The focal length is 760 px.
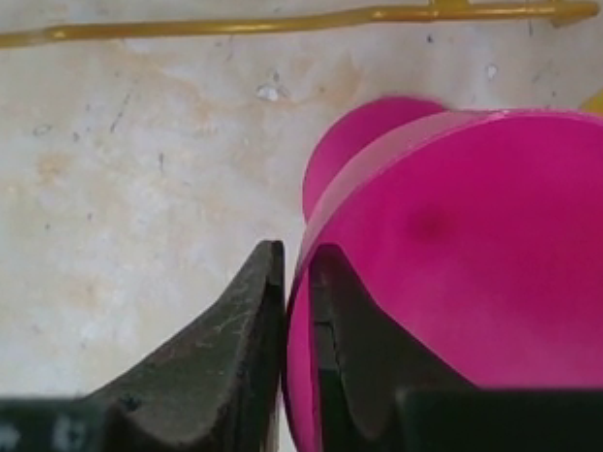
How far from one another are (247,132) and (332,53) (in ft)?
0.143

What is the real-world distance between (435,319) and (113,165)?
0.150 m

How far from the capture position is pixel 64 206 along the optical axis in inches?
11.39

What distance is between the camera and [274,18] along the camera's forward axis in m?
0.275

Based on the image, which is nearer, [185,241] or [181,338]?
[181,338]

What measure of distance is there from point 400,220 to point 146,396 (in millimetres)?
117

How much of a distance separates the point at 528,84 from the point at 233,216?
0.402 feet

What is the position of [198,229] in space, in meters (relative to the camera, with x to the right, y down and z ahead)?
(-0.039, 0.001, 0.292)

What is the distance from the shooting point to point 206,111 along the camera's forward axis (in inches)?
11.14

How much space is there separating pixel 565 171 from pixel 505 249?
26 millimetres

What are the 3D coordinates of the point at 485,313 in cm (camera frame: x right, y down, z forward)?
(4.4, 2.0, 18.3)

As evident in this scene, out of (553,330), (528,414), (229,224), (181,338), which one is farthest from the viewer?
(229,224)

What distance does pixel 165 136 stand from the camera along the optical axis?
285 mm

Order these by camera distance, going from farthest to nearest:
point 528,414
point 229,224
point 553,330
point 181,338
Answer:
1. point 229,224
2. point 553,330
3. point 181,338
4. point 528,414

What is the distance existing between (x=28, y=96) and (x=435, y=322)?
17.9cm

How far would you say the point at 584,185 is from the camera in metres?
0.160

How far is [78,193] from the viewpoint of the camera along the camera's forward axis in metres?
0.288

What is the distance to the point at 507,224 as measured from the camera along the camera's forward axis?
177 millimetres

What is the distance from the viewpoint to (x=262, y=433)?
0.346 ft

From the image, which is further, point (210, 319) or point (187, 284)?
point (187, 284)

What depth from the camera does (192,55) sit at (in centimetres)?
27.9

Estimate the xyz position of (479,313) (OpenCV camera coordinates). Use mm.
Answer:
(43, 21, 184)
